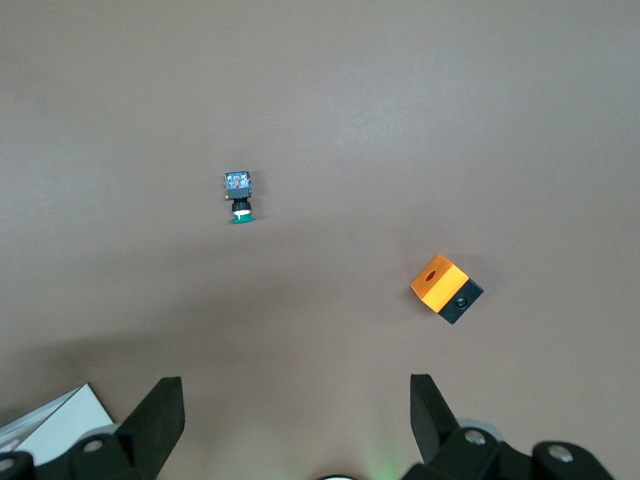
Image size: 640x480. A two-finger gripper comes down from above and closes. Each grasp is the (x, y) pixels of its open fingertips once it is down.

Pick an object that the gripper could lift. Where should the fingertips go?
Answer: [[224, 199], [259, 194]]

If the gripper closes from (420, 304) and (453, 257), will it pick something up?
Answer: Yes

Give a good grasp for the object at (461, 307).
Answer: [[424, 307], [465, 268]]

